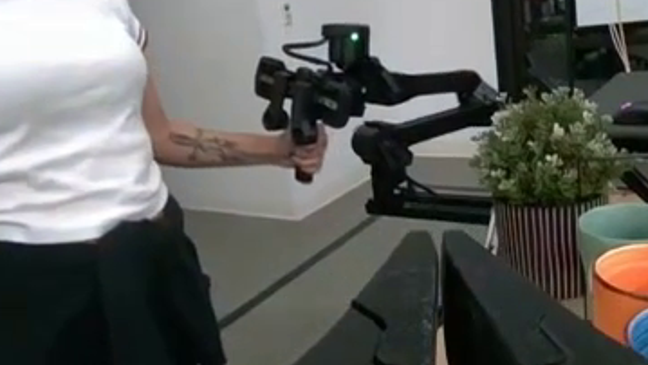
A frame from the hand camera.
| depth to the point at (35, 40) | 74.3 cm. |
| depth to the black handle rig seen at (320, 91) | 85.2 cm. |
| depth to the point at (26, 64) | 73.0 cm. |
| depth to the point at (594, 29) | 314.2 cm. |
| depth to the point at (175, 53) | 333.8 cm. |
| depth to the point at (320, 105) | 85.7 cm. |
